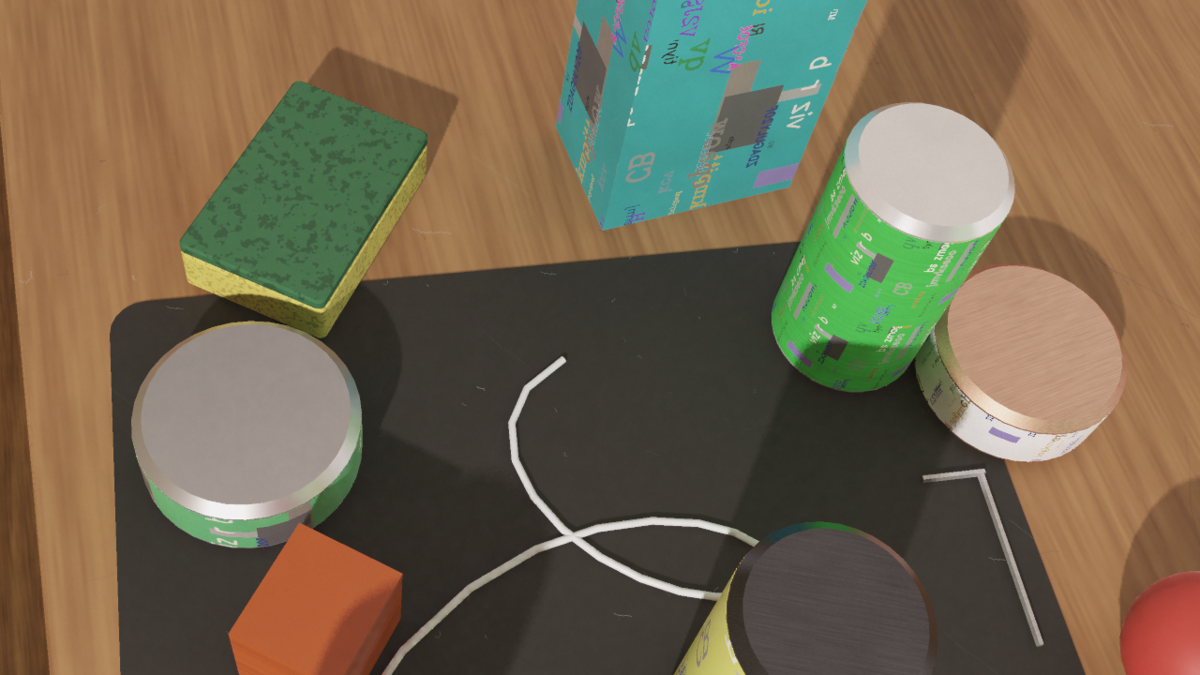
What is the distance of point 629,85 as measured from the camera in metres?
0.56

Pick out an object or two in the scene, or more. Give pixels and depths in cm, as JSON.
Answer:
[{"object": "can", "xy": [890, 244], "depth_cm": 51.5}]

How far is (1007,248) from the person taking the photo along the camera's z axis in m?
0.66

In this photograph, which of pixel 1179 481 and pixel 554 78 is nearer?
pixel 1179 481

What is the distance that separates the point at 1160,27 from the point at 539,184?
366 mm

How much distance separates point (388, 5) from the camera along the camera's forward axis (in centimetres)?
68.8

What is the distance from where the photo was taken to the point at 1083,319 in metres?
0.60

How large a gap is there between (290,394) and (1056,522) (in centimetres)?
32.2

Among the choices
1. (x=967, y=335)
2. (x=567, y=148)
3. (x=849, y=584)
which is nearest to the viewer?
(x=849, y=584)

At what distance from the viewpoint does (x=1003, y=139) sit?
2.294 feet

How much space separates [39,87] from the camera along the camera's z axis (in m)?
0.63

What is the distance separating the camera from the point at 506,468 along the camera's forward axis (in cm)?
56.5

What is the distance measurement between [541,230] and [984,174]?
20.4 cm

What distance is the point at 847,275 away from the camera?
0.54m

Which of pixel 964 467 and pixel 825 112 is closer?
pixel 964 467

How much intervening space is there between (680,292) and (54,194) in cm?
27.7

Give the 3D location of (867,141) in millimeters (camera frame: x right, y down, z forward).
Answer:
(100, -74, 521)

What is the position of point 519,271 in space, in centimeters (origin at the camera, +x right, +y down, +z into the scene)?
(-3.6, -2.9, 61.6)
